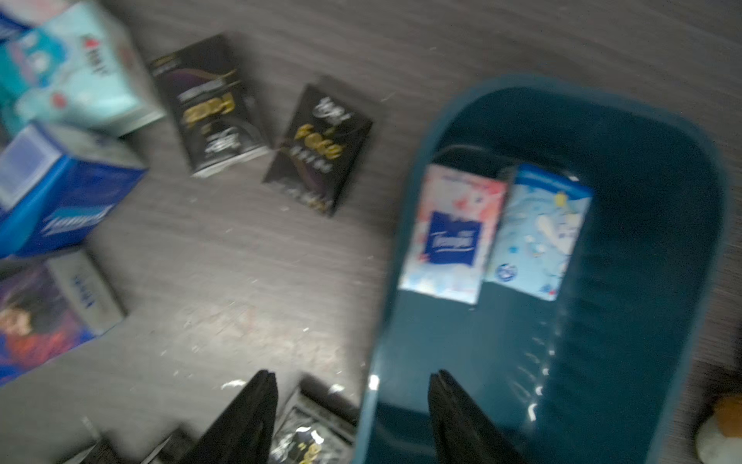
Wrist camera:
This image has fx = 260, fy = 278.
Looking down from my wrist, is the light blue cartoon packet at (547, 207) off to my left? no
Identify whether the end effector should move up or down in the wrist image to point at the light blue cartoon packet at (547, 207). up
For the next grasp on the dark teal storage box at (573, 368), shift left or shift right? right
20 cm forward along the gripper axis — would that still leave it short of the light blue cartoon packet at (547, 207)? no
If the gripper moves 10 cm in the direction it points, is it still short of the dark teal storage box at (573, 368), or not? no
